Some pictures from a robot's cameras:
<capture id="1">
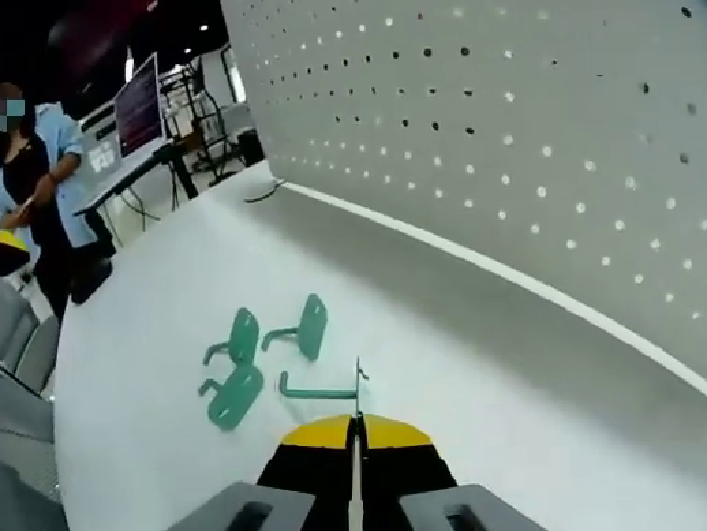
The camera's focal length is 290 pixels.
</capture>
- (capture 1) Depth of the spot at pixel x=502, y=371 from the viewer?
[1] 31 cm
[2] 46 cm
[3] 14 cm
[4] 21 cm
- 3
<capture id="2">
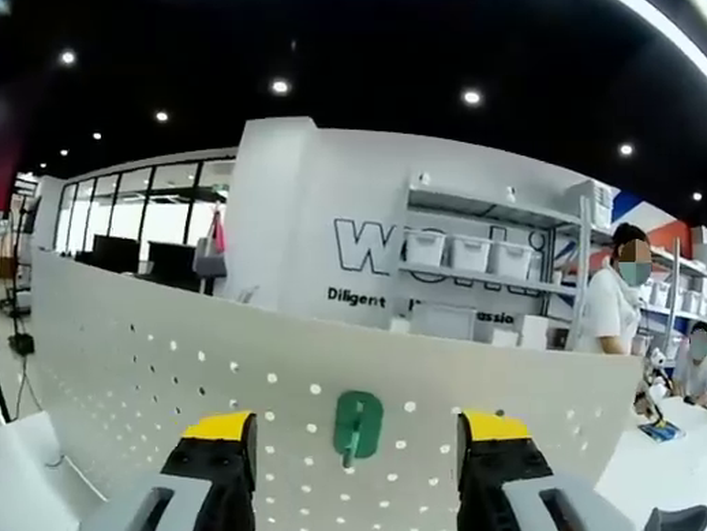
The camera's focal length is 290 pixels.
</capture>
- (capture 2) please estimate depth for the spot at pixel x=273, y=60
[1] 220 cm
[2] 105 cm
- 1
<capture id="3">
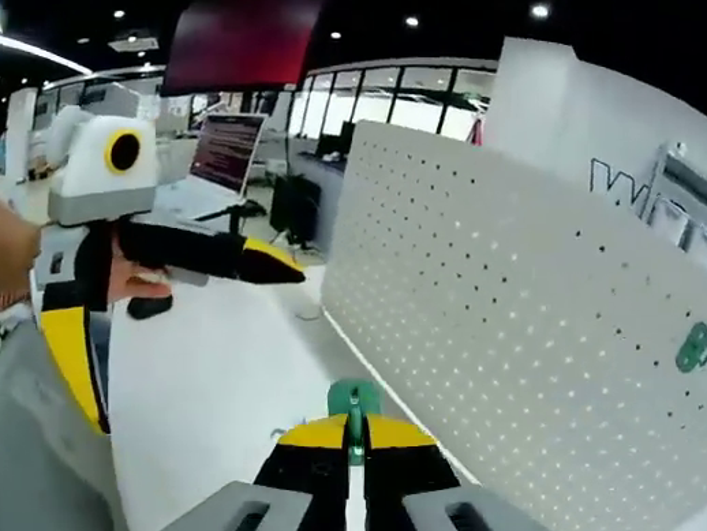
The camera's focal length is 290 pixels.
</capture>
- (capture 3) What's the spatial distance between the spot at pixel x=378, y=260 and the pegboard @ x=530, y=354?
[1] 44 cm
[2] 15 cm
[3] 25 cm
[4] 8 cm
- 3
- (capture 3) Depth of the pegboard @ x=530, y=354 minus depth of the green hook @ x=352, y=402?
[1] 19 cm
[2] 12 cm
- 2
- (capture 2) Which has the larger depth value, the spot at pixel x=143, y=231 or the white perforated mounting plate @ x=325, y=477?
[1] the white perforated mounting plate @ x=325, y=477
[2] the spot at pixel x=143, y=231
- 2
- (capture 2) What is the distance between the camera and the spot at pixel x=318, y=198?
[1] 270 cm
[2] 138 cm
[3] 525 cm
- 1
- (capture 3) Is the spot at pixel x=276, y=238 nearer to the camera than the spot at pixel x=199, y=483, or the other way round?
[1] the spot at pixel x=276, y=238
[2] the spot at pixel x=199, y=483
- 2
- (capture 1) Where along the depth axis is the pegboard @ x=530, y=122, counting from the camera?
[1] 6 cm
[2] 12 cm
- 2
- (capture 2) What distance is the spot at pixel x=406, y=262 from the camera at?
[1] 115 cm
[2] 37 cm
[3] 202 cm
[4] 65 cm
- 3
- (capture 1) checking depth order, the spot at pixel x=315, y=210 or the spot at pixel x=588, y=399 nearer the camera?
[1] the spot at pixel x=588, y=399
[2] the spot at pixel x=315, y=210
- 1
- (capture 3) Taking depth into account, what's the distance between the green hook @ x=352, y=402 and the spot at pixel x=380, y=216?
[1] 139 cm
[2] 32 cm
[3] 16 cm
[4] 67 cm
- 2
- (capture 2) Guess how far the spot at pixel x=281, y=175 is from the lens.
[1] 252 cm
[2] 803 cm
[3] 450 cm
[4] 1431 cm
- 1
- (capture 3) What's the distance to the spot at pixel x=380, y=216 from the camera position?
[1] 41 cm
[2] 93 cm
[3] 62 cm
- 1
